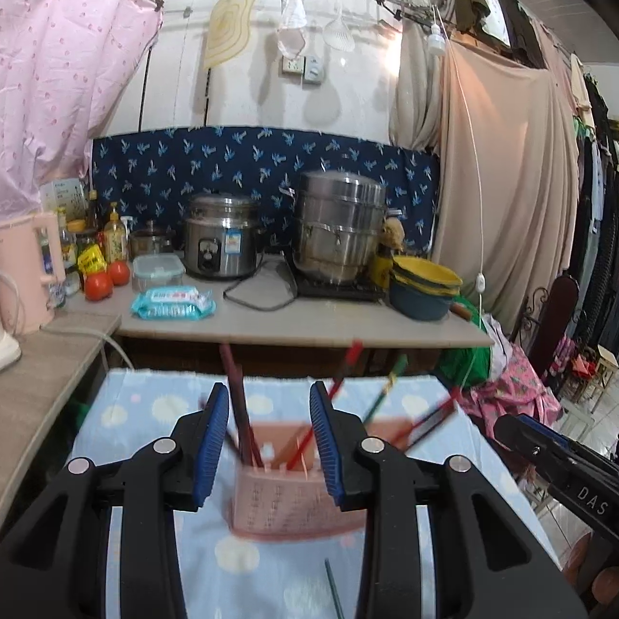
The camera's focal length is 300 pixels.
- Which edge of the photo, right or left, is the blue dotted cloth near (133, 433) farther from?
- Right
- To put the blue dotted cloth near (133, 433) at the image centre by turning the camera, should the camera turn left or right?
- Left
